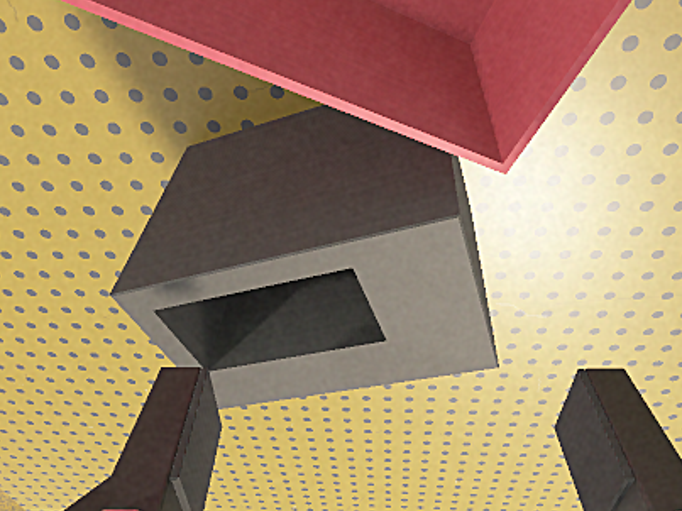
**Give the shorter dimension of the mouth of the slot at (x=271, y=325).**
2.8cm

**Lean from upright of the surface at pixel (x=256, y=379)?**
90°

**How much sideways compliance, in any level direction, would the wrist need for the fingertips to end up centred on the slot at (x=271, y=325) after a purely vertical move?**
3.2cm

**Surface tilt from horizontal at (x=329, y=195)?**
90°

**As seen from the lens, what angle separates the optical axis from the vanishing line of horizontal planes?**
48°

